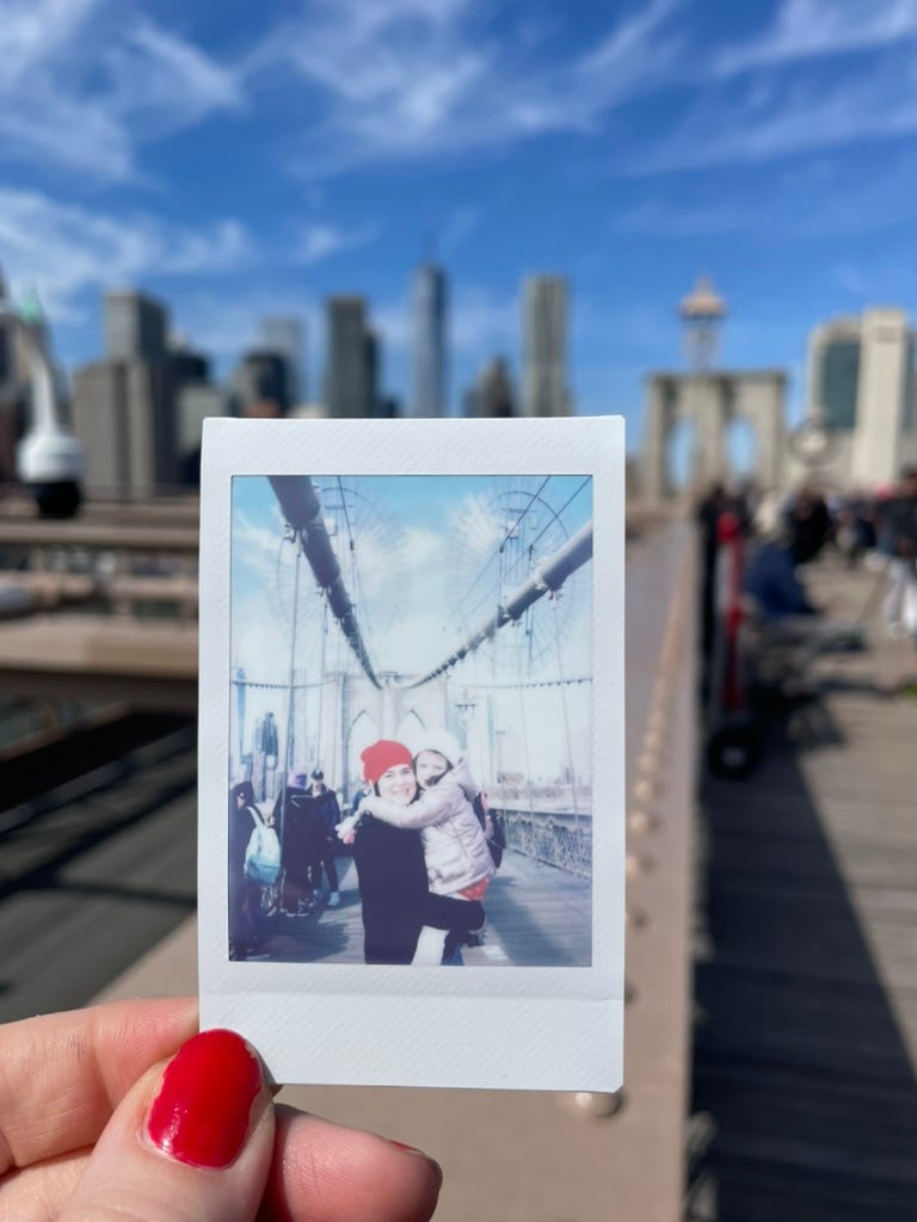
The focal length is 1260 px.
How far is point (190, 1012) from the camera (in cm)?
16.8
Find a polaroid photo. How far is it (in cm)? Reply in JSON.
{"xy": [414, 751], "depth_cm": 16.1}
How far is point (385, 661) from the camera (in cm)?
16.1
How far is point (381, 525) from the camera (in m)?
0.162
